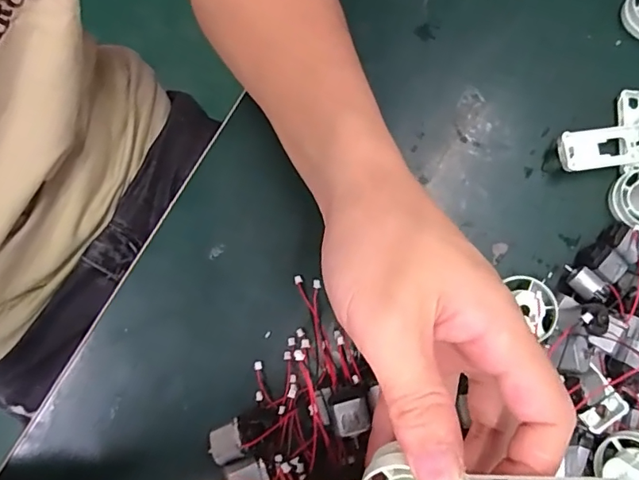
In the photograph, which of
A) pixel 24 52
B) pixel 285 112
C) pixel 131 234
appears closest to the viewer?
pixel 285 112

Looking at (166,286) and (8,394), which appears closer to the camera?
(166,286)

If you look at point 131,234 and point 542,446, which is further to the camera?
point 131,234

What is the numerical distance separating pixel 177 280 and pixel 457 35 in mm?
244

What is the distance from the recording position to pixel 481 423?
0.20 meters

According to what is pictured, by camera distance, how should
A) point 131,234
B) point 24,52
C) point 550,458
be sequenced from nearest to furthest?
1. point 550,458
2. point 24,52
3. point 131,234

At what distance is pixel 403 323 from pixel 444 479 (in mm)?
51

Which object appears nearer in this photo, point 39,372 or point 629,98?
point 629,98

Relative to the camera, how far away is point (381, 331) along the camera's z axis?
0.17 m

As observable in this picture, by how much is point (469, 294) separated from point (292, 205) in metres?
0.15

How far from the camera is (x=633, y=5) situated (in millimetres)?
311

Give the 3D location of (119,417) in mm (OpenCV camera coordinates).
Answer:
(-114, 102, 304)

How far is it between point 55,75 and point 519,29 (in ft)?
0.97

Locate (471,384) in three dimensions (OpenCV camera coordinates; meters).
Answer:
(0.064, 0.059, 0.202)

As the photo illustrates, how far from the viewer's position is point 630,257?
28.7cm

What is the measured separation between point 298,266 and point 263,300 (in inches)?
1.15

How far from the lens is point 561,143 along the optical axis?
29.1cm

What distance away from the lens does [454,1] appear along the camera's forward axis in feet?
1.07

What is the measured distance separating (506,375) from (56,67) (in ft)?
0.96

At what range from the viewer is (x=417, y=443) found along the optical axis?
0.544 ft

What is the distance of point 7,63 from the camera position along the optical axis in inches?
11.00

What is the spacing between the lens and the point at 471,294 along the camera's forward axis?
0.558 ft

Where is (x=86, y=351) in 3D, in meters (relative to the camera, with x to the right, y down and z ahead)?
(-0.136, 0.066, 0.312)
